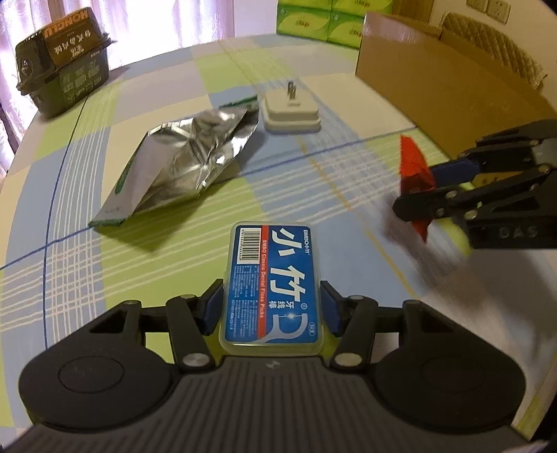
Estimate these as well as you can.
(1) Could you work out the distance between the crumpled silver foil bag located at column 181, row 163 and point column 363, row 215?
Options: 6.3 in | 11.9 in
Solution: 6.3 in
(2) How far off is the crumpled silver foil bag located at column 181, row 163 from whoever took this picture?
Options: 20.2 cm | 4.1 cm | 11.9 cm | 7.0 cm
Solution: 20.2 cm
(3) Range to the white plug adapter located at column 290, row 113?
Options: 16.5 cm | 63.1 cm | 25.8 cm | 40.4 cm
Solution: 25.8 cm
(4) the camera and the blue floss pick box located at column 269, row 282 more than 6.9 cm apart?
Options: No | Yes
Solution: Yes
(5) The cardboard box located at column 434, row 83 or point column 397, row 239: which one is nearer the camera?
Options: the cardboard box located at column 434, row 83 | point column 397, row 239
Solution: point column 397, row 239
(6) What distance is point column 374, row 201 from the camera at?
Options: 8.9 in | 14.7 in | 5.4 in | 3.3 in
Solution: 8.9 in
